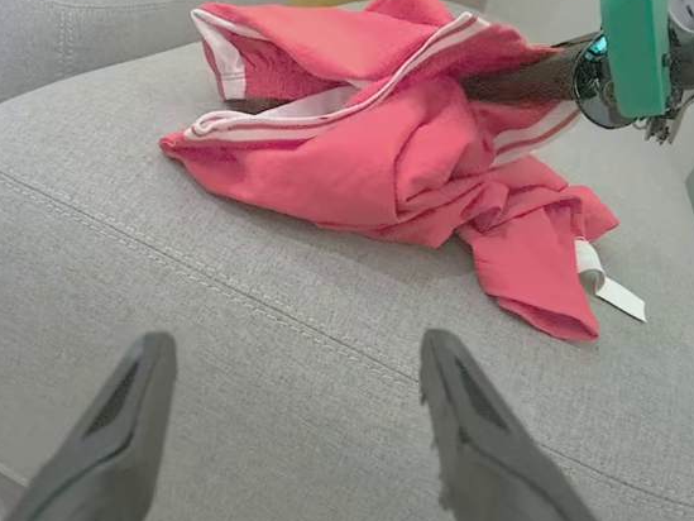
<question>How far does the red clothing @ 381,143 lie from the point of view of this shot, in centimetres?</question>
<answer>32.2</answer>
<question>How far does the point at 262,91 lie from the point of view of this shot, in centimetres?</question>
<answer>40.3</answer>
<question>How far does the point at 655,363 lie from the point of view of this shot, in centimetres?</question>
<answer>35.9</answer>
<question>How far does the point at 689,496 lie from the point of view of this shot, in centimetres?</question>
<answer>30.9</answer>
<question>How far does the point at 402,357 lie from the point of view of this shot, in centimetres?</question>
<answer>31.9</answer>
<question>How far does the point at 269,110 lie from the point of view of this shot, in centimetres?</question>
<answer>40.1</answer>
